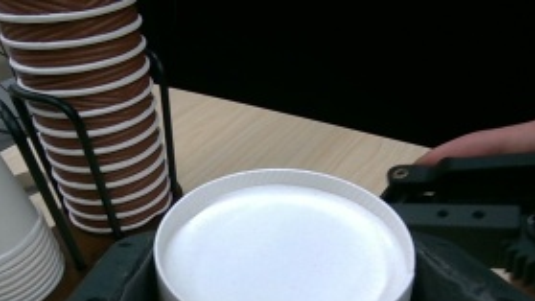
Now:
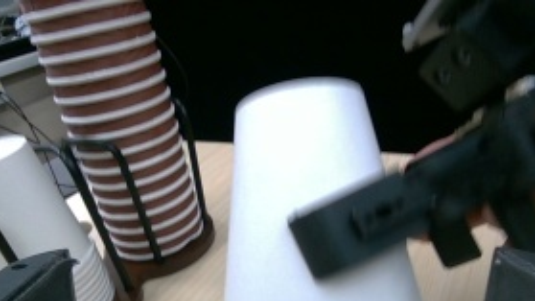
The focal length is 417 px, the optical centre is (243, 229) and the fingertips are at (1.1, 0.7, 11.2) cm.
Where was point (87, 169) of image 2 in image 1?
[39, 127]
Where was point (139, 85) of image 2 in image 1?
[106, 35]
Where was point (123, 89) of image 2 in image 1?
[87, 38]
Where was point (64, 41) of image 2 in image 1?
out of view
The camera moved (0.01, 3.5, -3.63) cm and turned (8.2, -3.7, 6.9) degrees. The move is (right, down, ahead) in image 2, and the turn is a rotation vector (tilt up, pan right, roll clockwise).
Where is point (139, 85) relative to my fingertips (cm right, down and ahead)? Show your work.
Match in image 1: (106, 35)
Lens distortion: small
Corrected for the turn = (106, 35) rotated by (-8.2, 3.7, -6.9) degrees = (124, 121)
Disparity in y = 121 − 85 = 36 px
Pixels from centre = 121 − 229 = -108 px
Depth = (focal length × move down − pixels from centre × move ahead) ÷ disparity = (417 × 3.5 − (-108) × (-3.63)) ÷ 36 = (1459.5 − 392.04) ÷ 36 = 1067.46 ÷ 36 = 29.7 cm
Right of the camera ≈ -7.5 cm
Down from the camera ≈ -10.4 cm
From the fingertips = (right, down, depth) − fingertips = (-7.5, -10.4, 29.7) − (1.1, 0.7, 11.2) = (-8.6, -11.1, 18.5) cm
Between the fingers? no
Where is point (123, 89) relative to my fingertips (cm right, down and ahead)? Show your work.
Match in image 1: (87, 38)
Lens distortion: small
Corrected for the turn = (87, 38) rotated by (-8.2, 3.7, -6.9) degrees = (107, 126)
Disparity in y = 126 − 89 = 37 px
Pixels from centre = 126 − 229 = -103 px
Depth = (focal length × move down − pixels from centre × move ahead) ÷ disparity = (417 × 3.5 − (-103) × (-3.63)) ÷ 37 = (1459.5 − 373.89) ÷ 37 = 1085.61 ÷ 37 = 29.3 cm
Right of the camera = (x − centre x) × depth ÷ focal length = (123 − 243) × 29.3 ÷ 417 = -8.4 cm
Down from the camera = (y − centre y) × depth ÷ focal length = (89 − 229) × 29.3 ÷ 417 = -9.8 cm
From the fingertips = (right, down, depth) − fingertips = (-8.4, -9.8, 29.3) − (1.1, 0.7, 11.2) = (-9.5, -10.5, 18.1) cm
Between the fingers? no
